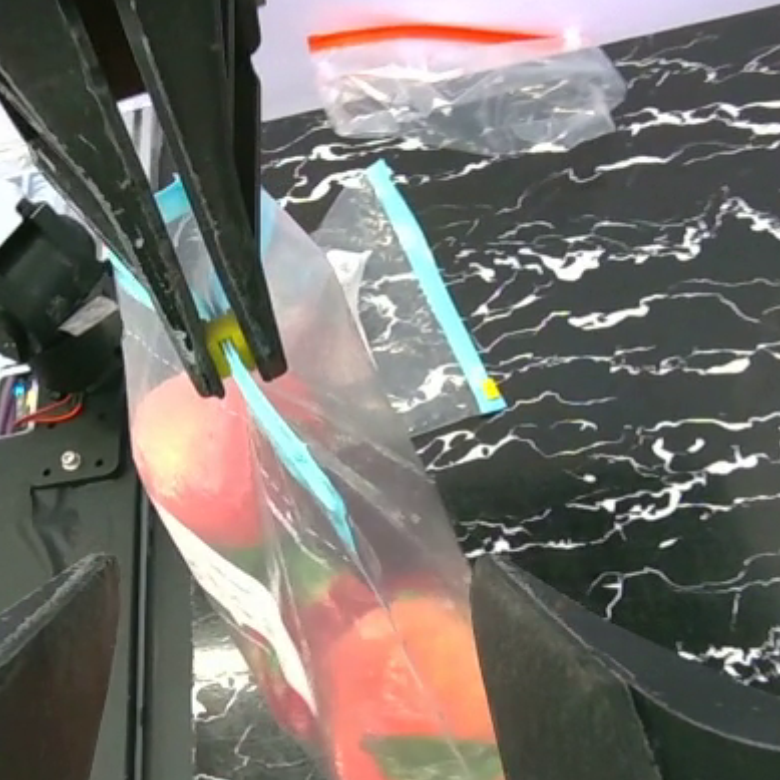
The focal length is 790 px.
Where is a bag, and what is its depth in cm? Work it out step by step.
Position in the image: (448, 87)
Edge pixels: (316, 75), (617, 105)
Apparent size = sqrt((617 - 316)^2 + (105 - 75)^2) = 302 px
Physical size: about 25.7 cm
Depth = focal length * physical size / apparent size = 790 * 25.7 / 302 = 67.2 cm
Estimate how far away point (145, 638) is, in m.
0.495
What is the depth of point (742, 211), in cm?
55.8
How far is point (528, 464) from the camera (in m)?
0.498
